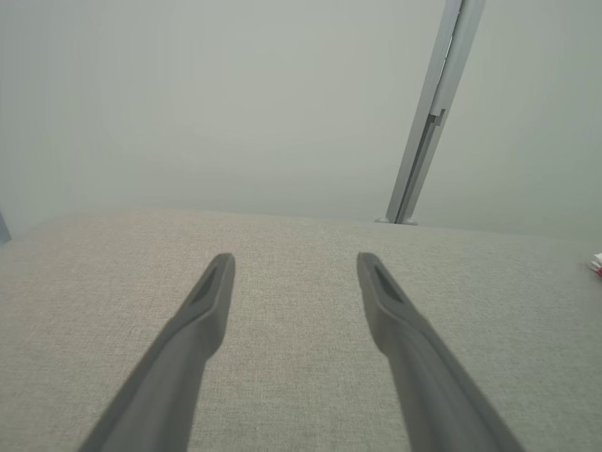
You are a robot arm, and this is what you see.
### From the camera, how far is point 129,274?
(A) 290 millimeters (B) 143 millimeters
(A)

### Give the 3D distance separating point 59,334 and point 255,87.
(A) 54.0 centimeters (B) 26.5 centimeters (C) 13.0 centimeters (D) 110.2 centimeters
(A)

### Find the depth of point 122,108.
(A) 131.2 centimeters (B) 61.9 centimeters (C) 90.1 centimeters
(B)

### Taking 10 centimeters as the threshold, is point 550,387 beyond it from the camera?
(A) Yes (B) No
(A)

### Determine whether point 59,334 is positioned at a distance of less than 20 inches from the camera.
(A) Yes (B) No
(A)

